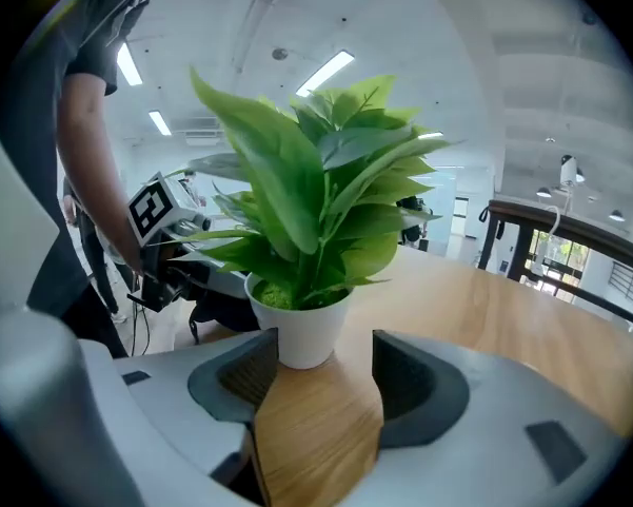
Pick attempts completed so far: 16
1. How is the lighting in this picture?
The room is brightly lit, with ceiling lights on overhead.
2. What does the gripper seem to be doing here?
Reaching to grasp a potted plant
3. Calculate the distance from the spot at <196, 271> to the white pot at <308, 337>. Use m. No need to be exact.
That's roughly 0.15 metres.
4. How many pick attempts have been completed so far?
16 pick attempts
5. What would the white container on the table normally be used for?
It is normally used for holding a plant.
